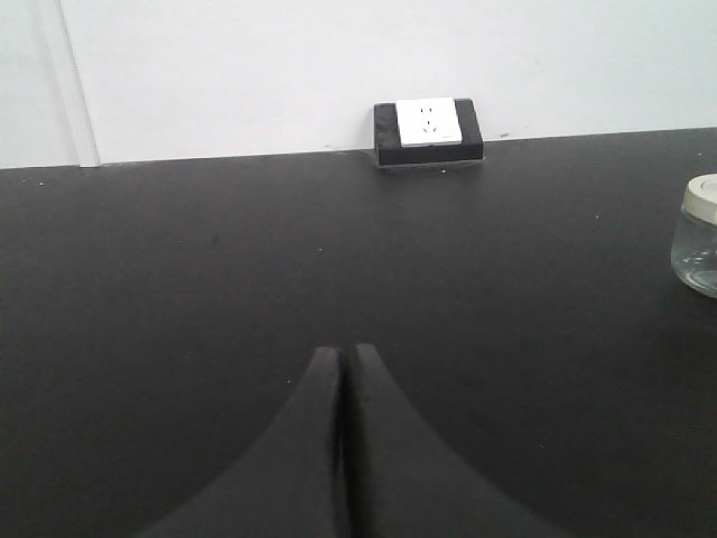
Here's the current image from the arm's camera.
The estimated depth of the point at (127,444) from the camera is 31.9 cm.
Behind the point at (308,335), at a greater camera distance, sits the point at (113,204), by 26.6 cm.
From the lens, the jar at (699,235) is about 41.9 cm away.
